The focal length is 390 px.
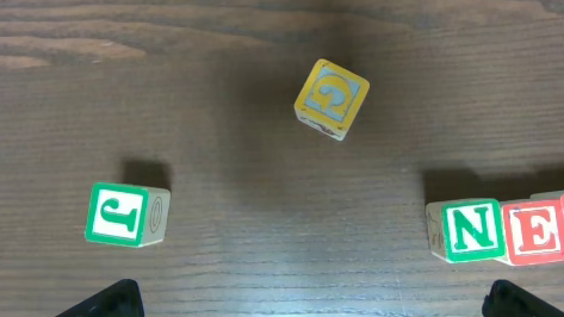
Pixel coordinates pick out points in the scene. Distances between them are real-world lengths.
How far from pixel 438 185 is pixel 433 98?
51 mm

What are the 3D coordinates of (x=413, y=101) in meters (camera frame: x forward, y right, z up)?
(0.223, 0.077, 0.033)

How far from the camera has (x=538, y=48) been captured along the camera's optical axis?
0.716 feet

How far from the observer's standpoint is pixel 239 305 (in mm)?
221

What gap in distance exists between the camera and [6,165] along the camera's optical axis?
0.801 feet

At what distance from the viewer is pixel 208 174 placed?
0.758ft

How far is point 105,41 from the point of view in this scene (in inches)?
9.69

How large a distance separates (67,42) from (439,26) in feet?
0.74

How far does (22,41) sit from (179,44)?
0.326 ft

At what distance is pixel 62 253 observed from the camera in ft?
0.77

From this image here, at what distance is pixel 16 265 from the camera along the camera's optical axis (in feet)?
0.78

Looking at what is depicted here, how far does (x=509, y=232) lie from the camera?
18.1 cm

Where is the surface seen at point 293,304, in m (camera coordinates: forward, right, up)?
(0.218, 0.007, -0.083)

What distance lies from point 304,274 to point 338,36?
0.464 ft

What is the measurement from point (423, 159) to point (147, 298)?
179 millimetres

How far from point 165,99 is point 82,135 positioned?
5.4 centimetres

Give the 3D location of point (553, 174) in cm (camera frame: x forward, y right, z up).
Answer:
(21.0, 15.6, -0.9)

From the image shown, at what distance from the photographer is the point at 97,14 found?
0.25 m

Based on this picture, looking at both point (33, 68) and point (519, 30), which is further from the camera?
point (33, 68)

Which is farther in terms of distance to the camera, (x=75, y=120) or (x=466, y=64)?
(x=75, y=120)

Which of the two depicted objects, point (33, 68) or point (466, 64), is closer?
point (466, 64)
